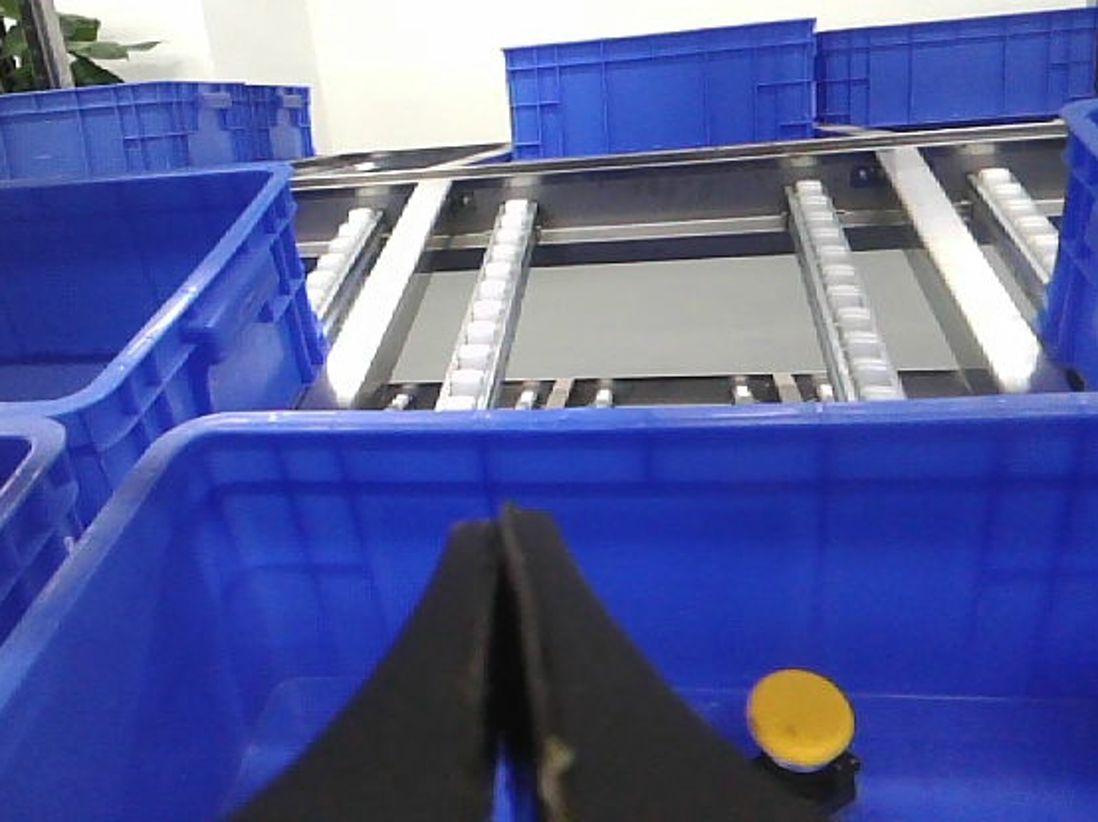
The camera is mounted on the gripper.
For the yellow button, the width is 3.7 centimeters.
